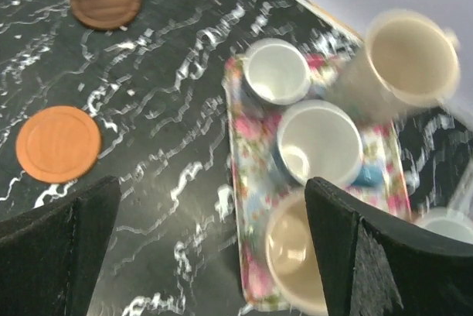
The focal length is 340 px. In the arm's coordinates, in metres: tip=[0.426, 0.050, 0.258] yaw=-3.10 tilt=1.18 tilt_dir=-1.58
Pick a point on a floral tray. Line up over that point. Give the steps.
Floral tray: at (250, 130)
Where the gripper would land: (191, 224)
Gap right in the picture ≈ 0.070 m
Gap up in the picture ≈ 0.112 m
Picture right, in the arm's axes = (cos(yaw), sin(yaw)) = (cos(-3.10), sin(-3.10)) = (-0.999, -0.042)
Picture up, in the arm's axes = (-sin(yaw), cos(yaw)) = (0.042, -0.999)
Move = gap right × picture right + gap up × picture up = 0.070 × (-0.999, -0.042) + 0.112 × (0.042, -0.999) = (-0.065, -0.115) m
Goal = tip + move = (0.426, 0.050) + (-0.065, -0.115) = (0.361, -0.065) m
Distance to move = √((-0.065)² + (-0.115)²) = 0.132 m
Already lined up (within 0.02 m)? 0.132 ≥ 0.02, so no
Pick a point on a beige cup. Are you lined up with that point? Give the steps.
Beige cup: at (399, 77)
Where the gripper would land: (191, 224)
Gap right in the picture ≈ 0.216 m
Gap up in the picture ≈ 0.146 m
Picture right, in the arm's axes = (cos(yaw), sin(yaw)) = (cos(-3.10), sin(-3.10)) = (-0.999, -0.042)
Picture up, in the arm's axes = (-sin(yaw), cos(yaw)) = (0.042, -0.999)
Move = gap right × picture right + gap up × picture up = 0.216 × (-0.999, -0.042) + 0.146 × (0.042, -0.999) = (-0.210, -0.155) m
Goal = tip + move = (0.426, 0.050) + (-0.210, -0.155) = (0.216, -0.105) m
Distance to move = √((-0.210)² + (-0.155)²) = 0.261 m
Lined up (within 0.02 m)? 0.261 ≥ 0.02, so no
